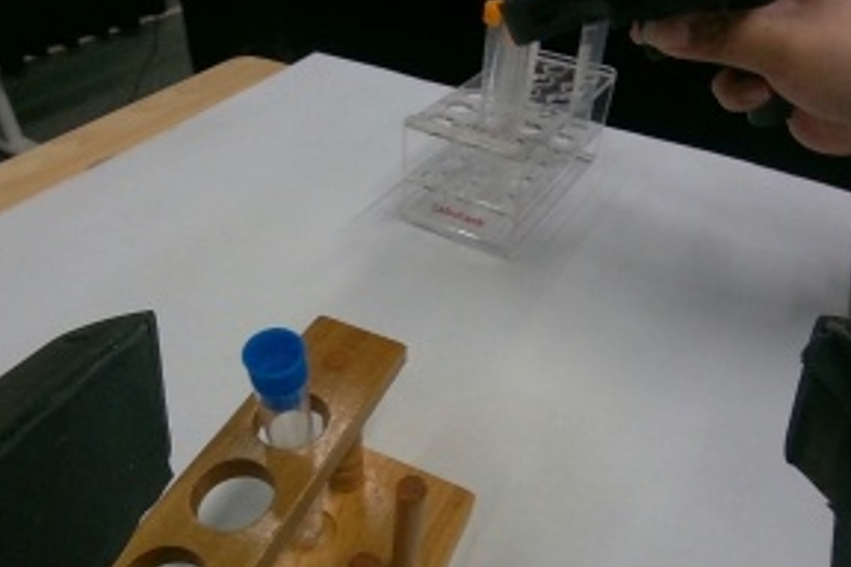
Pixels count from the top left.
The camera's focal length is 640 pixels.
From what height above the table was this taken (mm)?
It's 241 mm up.

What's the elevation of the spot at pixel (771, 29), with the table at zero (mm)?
Its height is 155 mm.

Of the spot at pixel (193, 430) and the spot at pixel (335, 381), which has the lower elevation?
It's the spot at pixel (193, 430).

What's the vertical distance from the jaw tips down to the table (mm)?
I'd estimate 160 mm.

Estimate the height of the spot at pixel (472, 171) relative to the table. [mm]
Its height is 38 mm.

